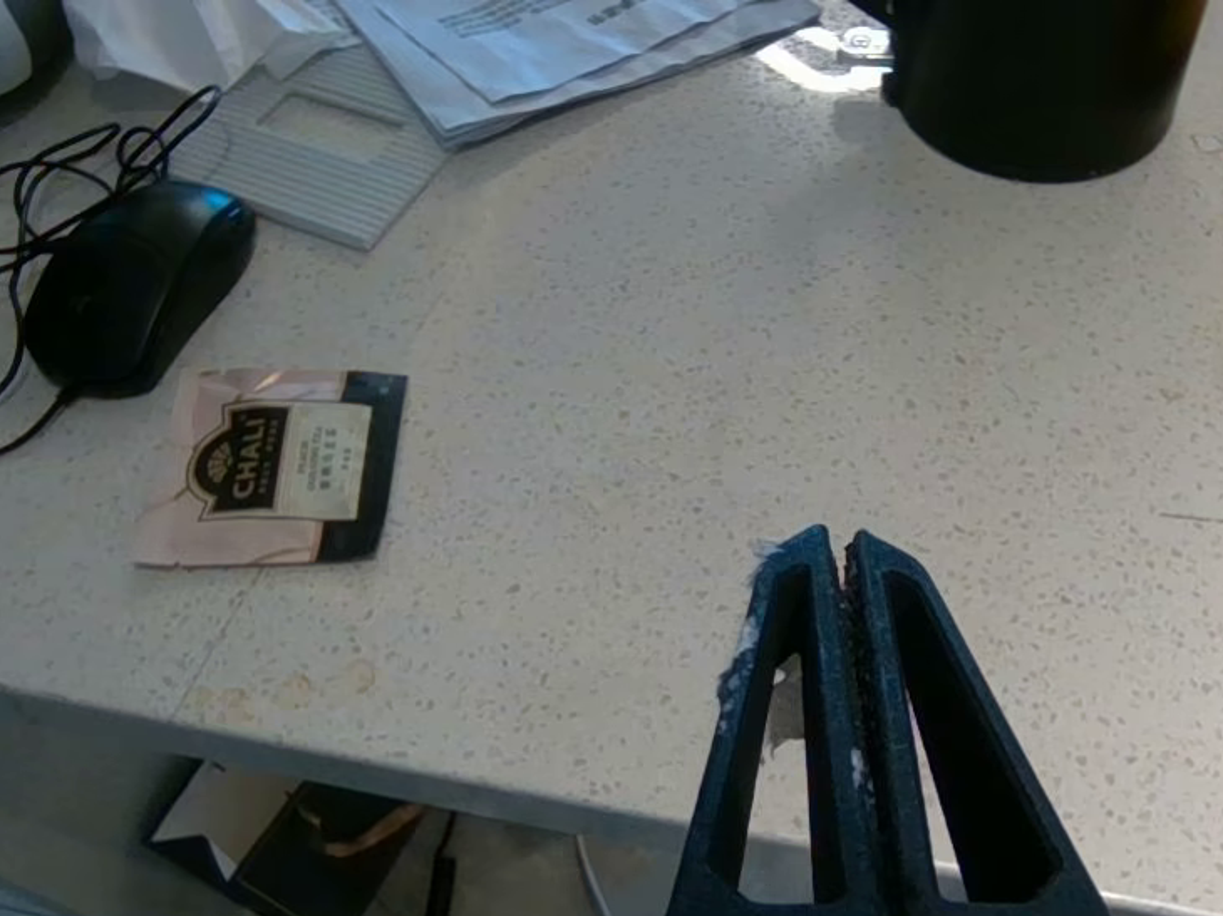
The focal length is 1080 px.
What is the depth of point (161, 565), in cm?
40.8
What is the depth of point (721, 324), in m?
0.461
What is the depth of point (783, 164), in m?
0.514
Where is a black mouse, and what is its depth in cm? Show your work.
Position in the image: (144, 265)
Edges: (71, 232), (195, 329)
Span in pixels = √((195 - 71)² + (329 - 232)²) = 157 px
Actual span ≈ 6.9 cm
Depth = focal length · actual span / span in pixels = 1080 · 6.9 / 157 = 47.5 cm
